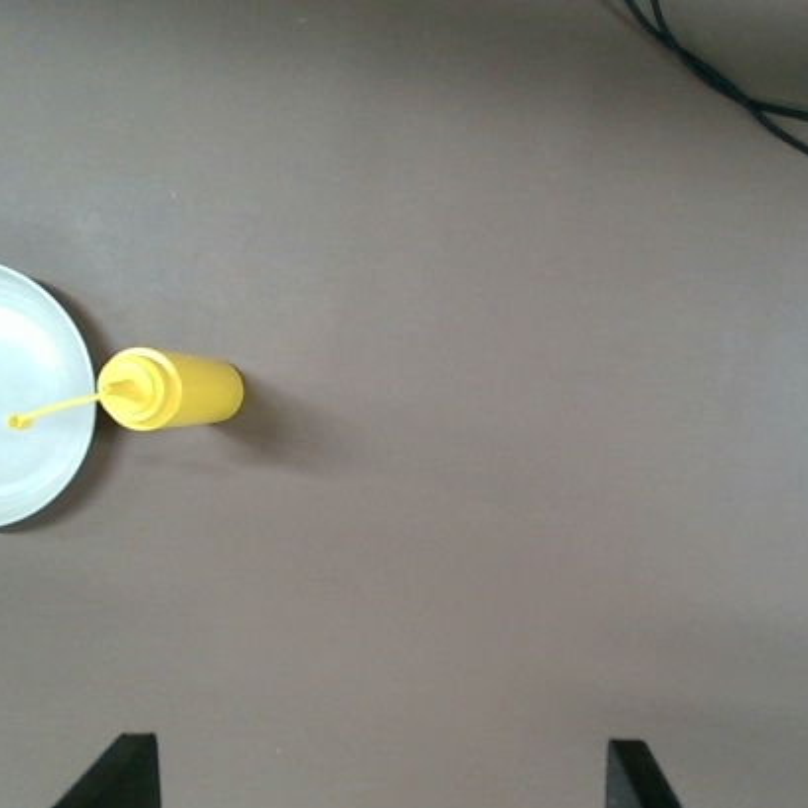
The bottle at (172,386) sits 33.3 centimeters from the gripper's fingertips.
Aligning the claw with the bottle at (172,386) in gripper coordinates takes 14.1 centimeters to the left and 8.0 centimeters up.
